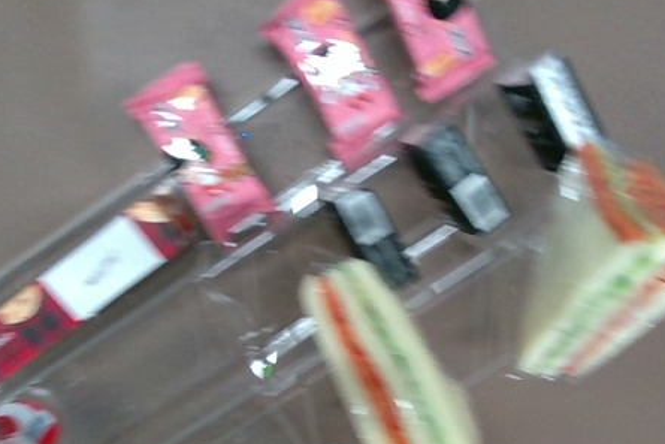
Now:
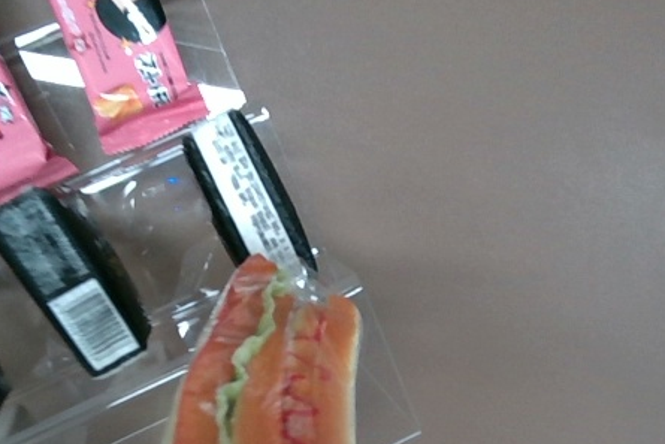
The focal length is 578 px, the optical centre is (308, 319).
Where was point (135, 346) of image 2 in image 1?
[507, 214]
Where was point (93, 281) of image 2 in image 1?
[481, 176]
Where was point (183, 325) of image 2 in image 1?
hidden
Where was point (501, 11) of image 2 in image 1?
out of view
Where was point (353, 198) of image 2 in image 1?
hidden
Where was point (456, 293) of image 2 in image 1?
[661, 171]
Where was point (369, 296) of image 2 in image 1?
hidden
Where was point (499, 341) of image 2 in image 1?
out of view
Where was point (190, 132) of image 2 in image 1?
[534, 74]
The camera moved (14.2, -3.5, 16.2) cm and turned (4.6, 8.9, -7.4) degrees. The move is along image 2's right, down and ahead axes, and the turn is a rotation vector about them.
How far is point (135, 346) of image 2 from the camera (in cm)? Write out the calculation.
Same point in image 1: (507, 214)
Lens distortion: small
Corrected for the turn = (507, 214) rotated by (-4.6, -8.9, 7.4) degrees = (418, 284)
Disparity in x = 418 − 135 = 283 px
Pixels from centre = 418 − 308 = 110 px
Depth = (focal length × move right − pixels from centre × move ahead) ÷ disparity = (578 × 14.2 − 110 × 16.2) ÷ 283 = (8207.6 − 1782) ÷ 283 = 6425.6 ÷ 283 = 22.7 cm
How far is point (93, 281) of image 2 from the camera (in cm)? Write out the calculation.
Same point in image 1: (481, 176)
Lens distortion: small
Corrected for the turn = (481, 176) rotated by (-4.6, -8.9, 7.4) degrees = (398, 245)
Disparity in x = 398 − 93 = 305 px
Pixels from centre = 398 − 308 = 90 px
Depth = (focal length × move right − pixels from centre × move ahead) ÷ disparity = (578 × 14.2 − 90 × 16.2) ÷ 305 = (8207.6 − 1458) ÷ 305 = 6749.6 ÷ 305 = 22.1 cm
